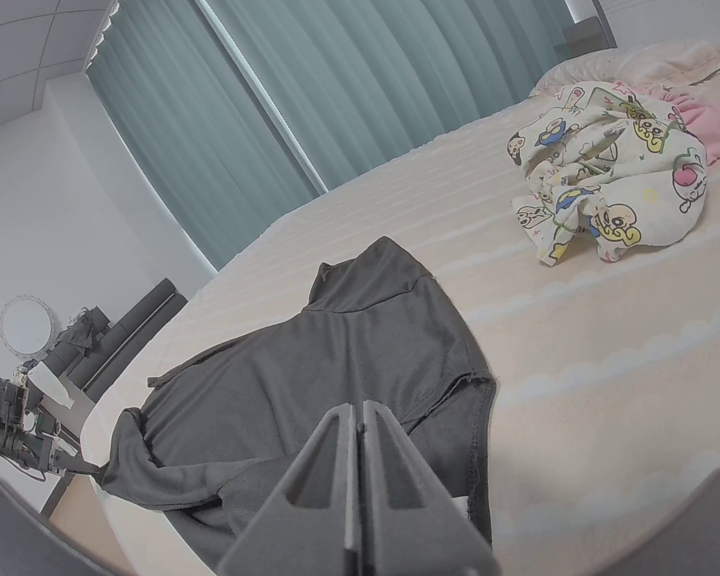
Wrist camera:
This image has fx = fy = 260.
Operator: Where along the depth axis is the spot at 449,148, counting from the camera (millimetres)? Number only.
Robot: 772
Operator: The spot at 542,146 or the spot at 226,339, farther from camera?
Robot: spot at 226,339
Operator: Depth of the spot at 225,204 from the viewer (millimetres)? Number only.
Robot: 1957
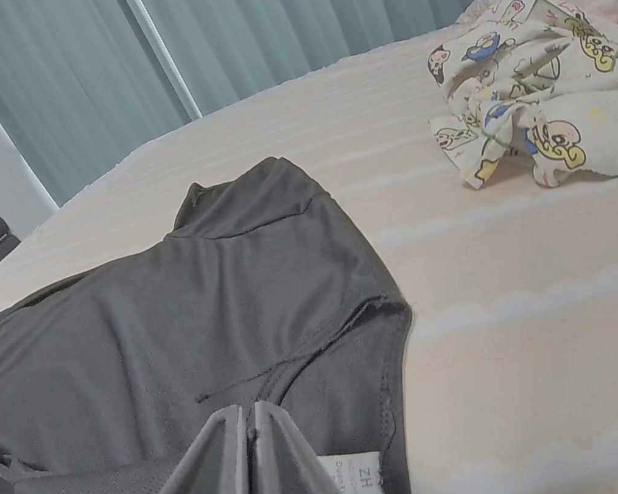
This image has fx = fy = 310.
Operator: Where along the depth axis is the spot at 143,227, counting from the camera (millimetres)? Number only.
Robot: 408
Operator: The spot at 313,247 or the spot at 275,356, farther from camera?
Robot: spot at 313,247
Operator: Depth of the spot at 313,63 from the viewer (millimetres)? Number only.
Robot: 1391
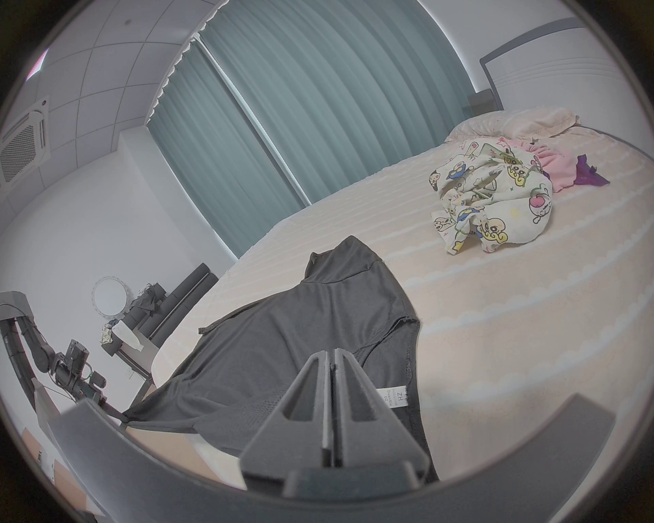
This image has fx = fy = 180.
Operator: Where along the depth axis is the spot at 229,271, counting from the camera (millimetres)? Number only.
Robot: 1062
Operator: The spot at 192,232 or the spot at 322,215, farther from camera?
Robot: spot at 192,232
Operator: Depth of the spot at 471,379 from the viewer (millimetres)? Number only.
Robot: 107
